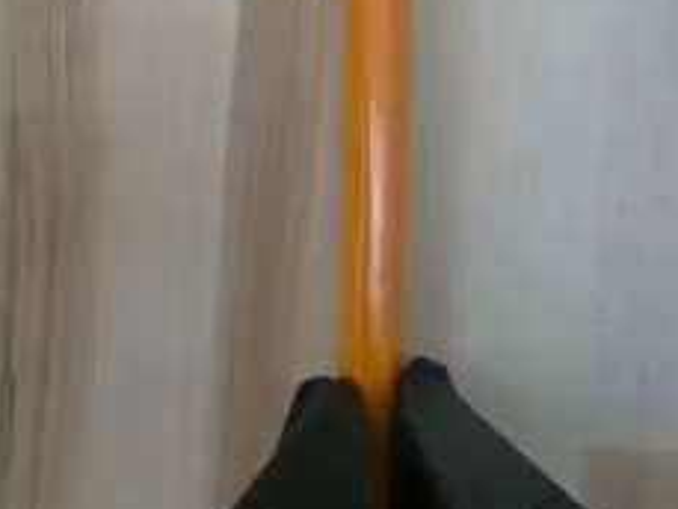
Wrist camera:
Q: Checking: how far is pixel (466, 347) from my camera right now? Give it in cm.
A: The camera is 10.3 centimeters from pixel (466, 347).
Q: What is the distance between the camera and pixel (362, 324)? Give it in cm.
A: It's 10.1 centimeters away.
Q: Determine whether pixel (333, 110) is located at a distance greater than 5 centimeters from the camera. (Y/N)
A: Y
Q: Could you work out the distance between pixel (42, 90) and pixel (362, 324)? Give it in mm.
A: Looks like 43 millimeters.
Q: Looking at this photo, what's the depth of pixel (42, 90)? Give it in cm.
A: Looks like 10.3 centimeters.
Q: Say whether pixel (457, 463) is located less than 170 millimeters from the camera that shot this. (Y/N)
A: Y
